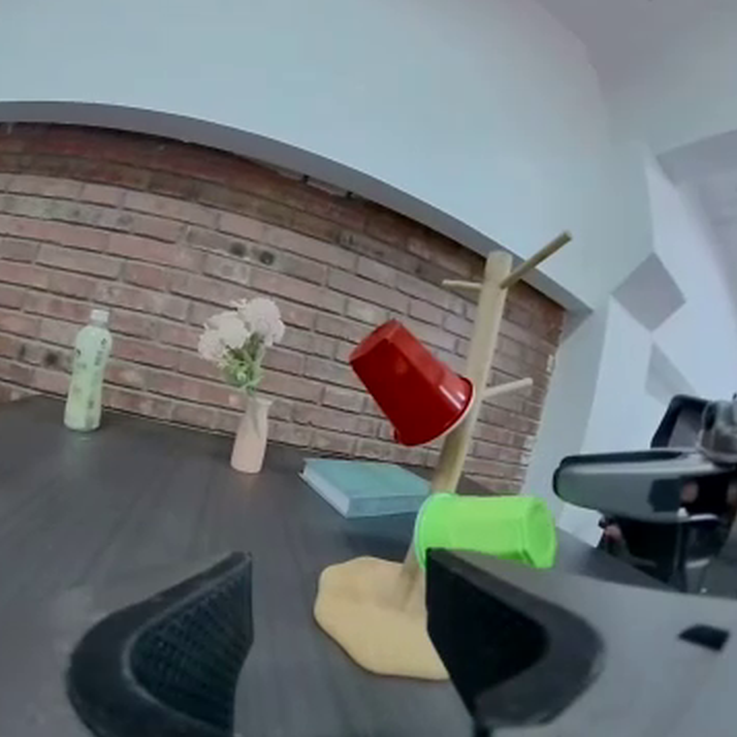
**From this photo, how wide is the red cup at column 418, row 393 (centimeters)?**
5.2 cm.

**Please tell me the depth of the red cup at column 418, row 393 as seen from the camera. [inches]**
8.1 in.

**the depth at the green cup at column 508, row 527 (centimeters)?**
16.3 cm.

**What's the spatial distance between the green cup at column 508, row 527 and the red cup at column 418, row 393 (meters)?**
0.102 m.

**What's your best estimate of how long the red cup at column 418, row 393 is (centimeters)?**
8.6 cm.

